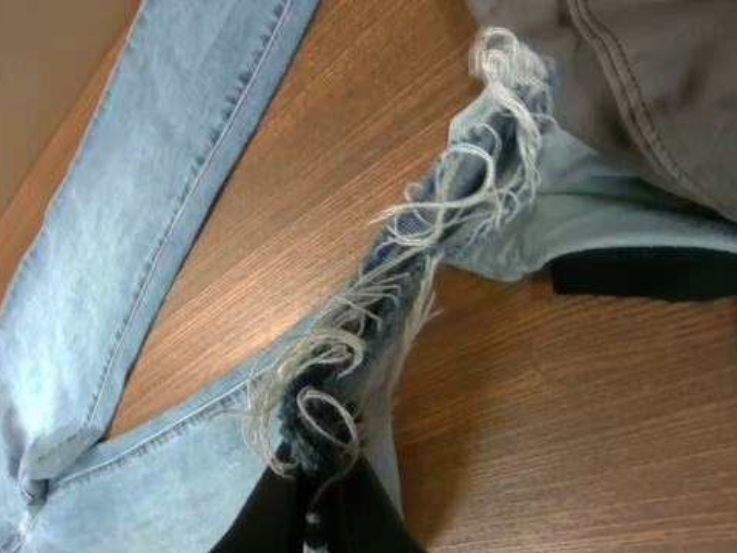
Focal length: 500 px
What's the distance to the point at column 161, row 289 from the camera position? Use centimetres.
Somewhere near 38.9cm.
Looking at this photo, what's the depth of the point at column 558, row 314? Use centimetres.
About 24.7cm from the camera.
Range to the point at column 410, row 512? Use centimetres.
Depth: 29.2cm.
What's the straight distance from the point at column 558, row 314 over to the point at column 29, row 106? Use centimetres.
About 45.6cm apart.
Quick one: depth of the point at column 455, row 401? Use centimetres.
27.4cm.
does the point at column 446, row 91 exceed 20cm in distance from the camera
Yep
